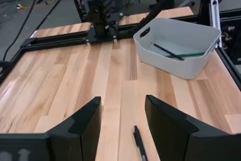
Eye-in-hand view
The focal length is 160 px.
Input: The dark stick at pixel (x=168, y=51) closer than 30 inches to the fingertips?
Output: yes
